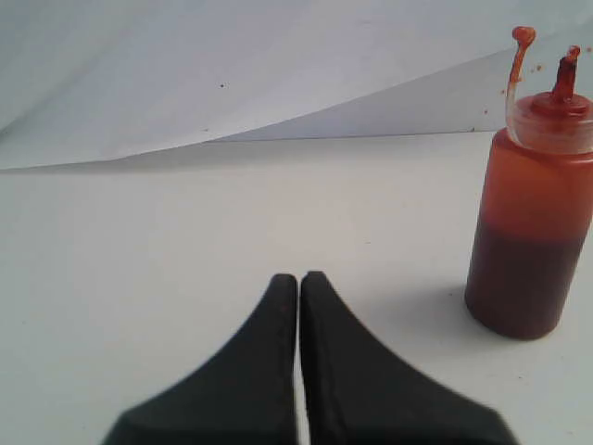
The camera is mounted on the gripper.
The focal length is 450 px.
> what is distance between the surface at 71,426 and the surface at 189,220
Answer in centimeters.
24.1
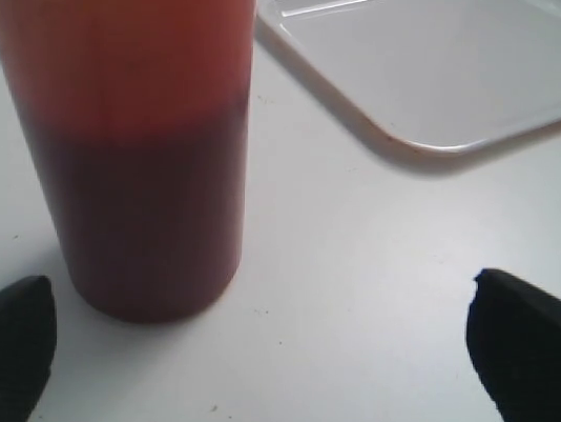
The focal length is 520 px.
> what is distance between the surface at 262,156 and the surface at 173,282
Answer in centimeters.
10.9
